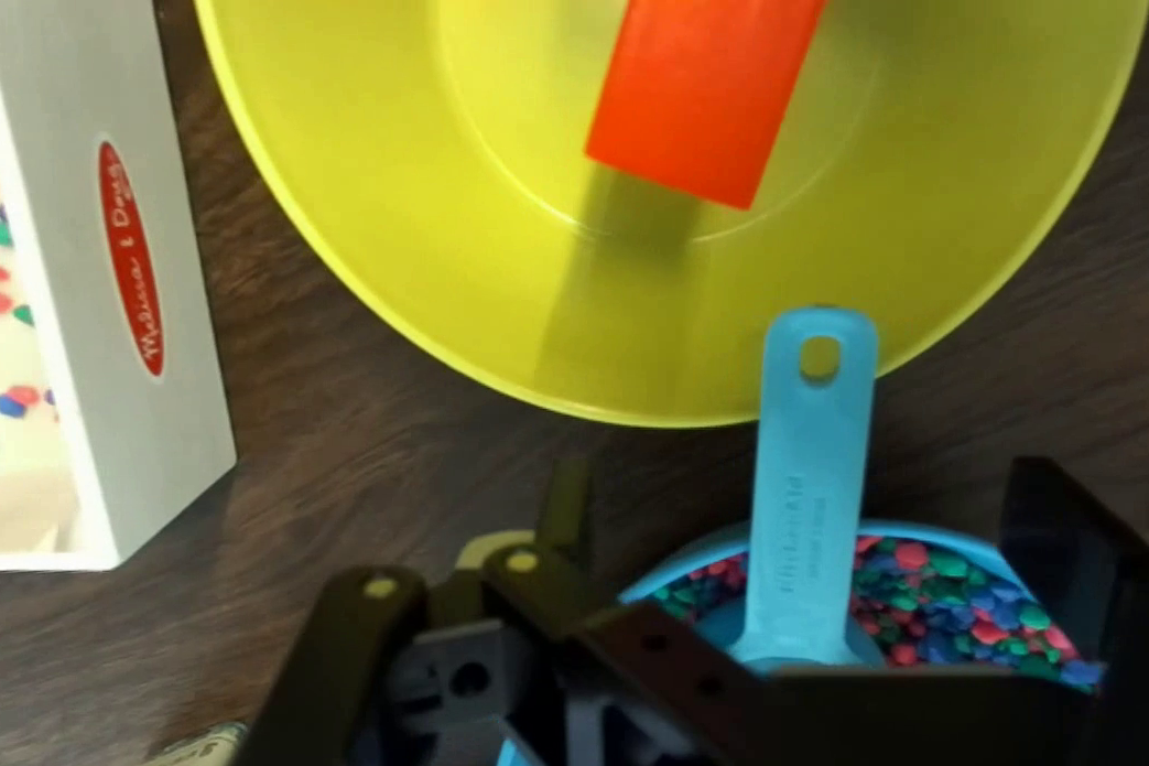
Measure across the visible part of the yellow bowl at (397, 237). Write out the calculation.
Real size: about 15.3 cm
Edge pixels: (286, 214), (1060, 214)
Size in the image = 1060 - 286 = 774 px
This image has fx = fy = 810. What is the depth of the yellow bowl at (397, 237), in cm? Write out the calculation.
Depth = focal length * real size / size in the image = 810 * 15.3 / 774 = 16.0 cm
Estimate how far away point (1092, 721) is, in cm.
7.7
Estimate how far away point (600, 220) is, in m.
0.218
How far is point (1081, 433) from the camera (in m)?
0.250
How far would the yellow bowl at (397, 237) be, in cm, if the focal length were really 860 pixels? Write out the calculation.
Depth = focal length * real size / size in the image = 860 * 15.3 / 774 = 17.0 cm
